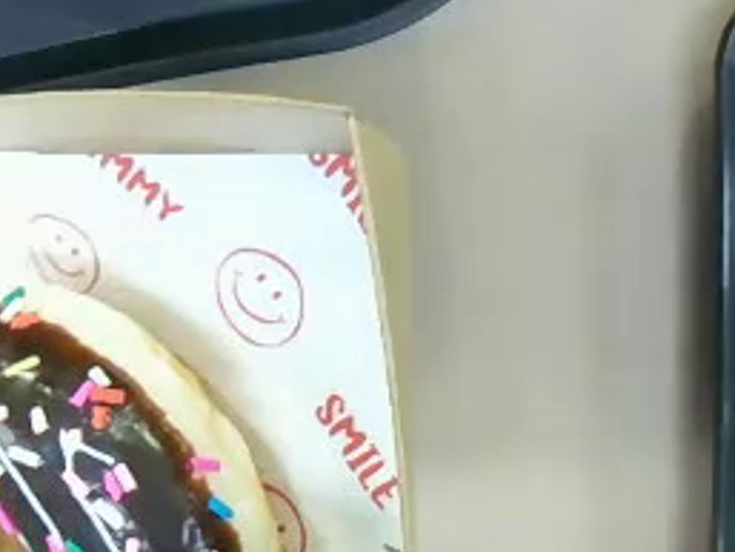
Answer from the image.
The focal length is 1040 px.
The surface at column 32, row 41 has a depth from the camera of 0.338 m.
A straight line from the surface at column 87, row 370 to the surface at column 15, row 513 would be 0.030 m long.
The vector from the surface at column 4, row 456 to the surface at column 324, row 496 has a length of 0.054 m.
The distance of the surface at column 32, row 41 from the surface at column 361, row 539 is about 0.246 m.
